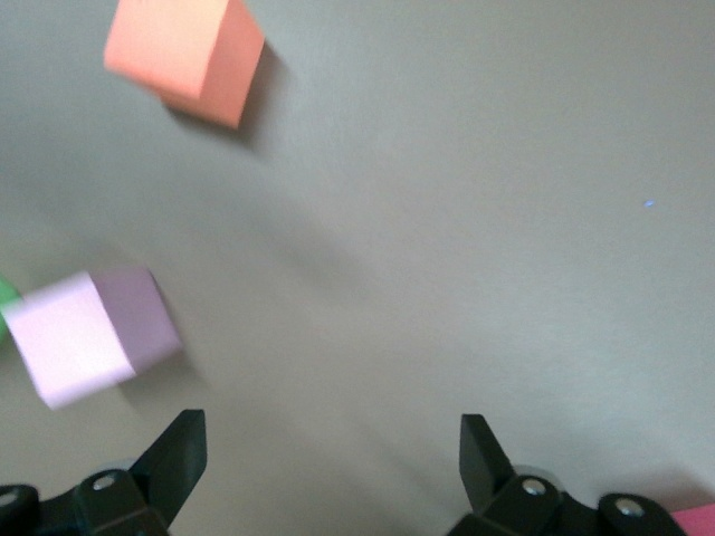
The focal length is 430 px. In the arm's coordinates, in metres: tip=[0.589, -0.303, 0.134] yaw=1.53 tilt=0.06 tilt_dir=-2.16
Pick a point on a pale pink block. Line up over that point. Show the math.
Pale pink block: at (87, 332)
Where the gripper would land: (357, 350)
Offset right in the image ≈ -0.151 m
Offset up in the image ≈ 0.026 m
Image right, in the arm's axes = (cos(yaw), sin(yaw)) = (cos(1.53), sin(1.53)) = (0.041, 0.999)
Image up, in the arm's axes = (-sin(yaw), cos(yaw)) = (-0.999, 0.041)
Move = offset right × image right + offset up × image up = -0.151 × (0.041, 0.999) + 0.026 × (-0.999, 0.041) = (-0.032, -0.150) m
Goal = tip + move = (0.589, -0.303) + (-0.032, -0.150) = (0.557, -0.453) m
Distance to move = √((-0.032)² + (-0.150)²) = 0.153 m
Lined up before moving (within 0.02 m)? 0.153 ≥ 0.02, so no
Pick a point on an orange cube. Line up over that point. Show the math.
Orange cube: at (192, 50)
Where the gripper would land: (357, 350)
Offset right in the image ≈ -0.082 m
Offset up in the image ≈ 0.181 m
Image right, in the arm's axes = (cos(yaw), sin(yaw)) = (cos(1.53), sin(1.53)) = (0.041, 0.999)
Image up, in the arm's axes = (-sin(yaw), cos(yaw)) = (-0.999, 0.041)
Move = offset right × image right + offset up × image up = -0.082 × (0.041, 0.999) + 0.181 × (-0.999, 0.041) = (-0.184, -0.074) m
Goal = tip + move = (0.589, -0.303) + (-0.184, -0.074) = (0.405, -0.377) m
Distance to move = √((-0.184)² + (-0.074)²) = 0.198 m
Lined up before moving (within 0.02 m)? 0.198 ≥ 0.02, so no
